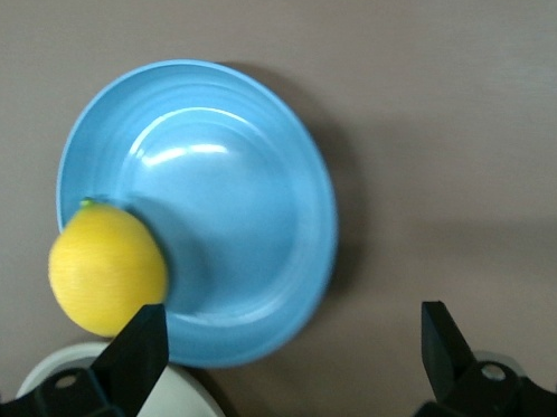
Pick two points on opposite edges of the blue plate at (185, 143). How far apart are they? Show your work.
Real size ≈ 19.0 cm
Opposite edges: (107, 87), (305, 323)
Apparent size = √((305 - 107)² + (323 - 87)²) = 308 px
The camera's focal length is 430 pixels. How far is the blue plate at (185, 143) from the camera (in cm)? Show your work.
Distance = focal length · real size / apparent size = 430 · 19.0 / 308 = 26.5 cm
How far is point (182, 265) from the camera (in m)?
0.288
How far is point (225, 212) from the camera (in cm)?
27.7
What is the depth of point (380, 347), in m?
0.271
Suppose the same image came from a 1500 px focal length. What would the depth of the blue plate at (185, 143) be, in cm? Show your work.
Distance = focal length · real size / apparent size = 1500 · 19.0 / 308 = 92.5 cm
